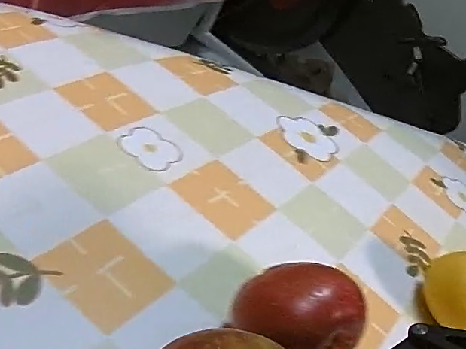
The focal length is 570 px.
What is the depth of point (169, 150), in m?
0.372
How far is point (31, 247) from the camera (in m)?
0.278
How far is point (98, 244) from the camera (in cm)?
29.8
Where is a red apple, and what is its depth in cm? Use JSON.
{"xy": [309, 307], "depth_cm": 25.1}
